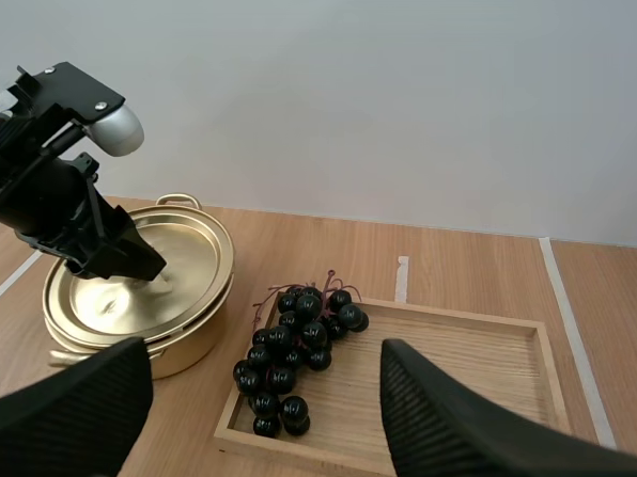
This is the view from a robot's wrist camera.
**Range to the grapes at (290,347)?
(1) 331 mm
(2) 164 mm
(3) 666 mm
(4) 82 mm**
1

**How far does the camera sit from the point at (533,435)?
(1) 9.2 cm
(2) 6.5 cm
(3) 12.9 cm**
2

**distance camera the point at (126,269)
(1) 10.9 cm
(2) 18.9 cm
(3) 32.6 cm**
3

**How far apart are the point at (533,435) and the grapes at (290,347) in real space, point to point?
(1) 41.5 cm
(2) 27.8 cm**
2

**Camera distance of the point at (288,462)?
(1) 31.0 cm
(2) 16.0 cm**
1

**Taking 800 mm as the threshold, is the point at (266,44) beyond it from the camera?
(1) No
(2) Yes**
1

